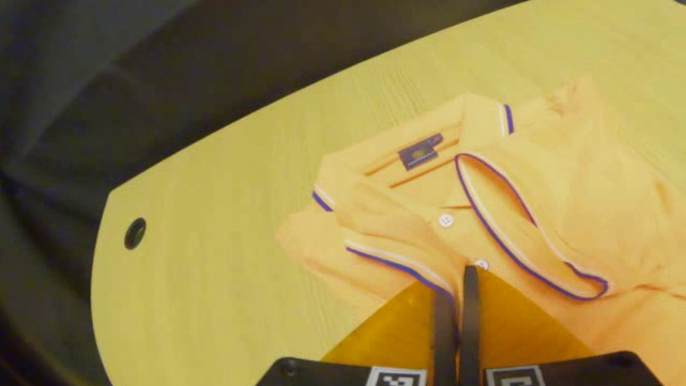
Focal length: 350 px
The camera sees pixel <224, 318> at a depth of 11 in.
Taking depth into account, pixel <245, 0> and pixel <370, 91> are 8 in apart.
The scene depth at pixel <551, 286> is 6 in.
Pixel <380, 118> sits 13 in from the camera.
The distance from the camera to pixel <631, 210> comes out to 6 in.
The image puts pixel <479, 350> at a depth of 3 in.
